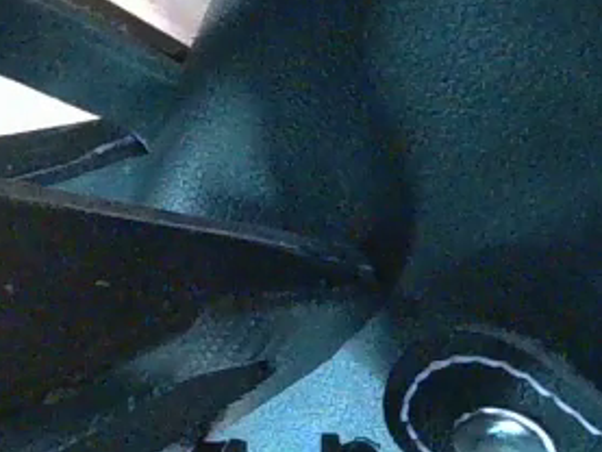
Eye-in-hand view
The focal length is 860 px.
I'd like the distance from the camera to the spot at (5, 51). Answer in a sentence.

The camera is 8.2 cm from the spot at (5, 51).

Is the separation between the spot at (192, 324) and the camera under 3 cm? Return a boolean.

False

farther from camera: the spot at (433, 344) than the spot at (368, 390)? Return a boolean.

False

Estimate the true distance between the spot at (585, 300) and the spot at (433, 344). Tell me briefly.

Roughly 1.4 cm in a straight line.

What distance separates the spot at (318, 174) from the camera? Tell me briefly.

Looks like 8.6 cm.

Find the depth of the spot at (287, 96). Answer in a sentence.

I'd say 8.3 cm.

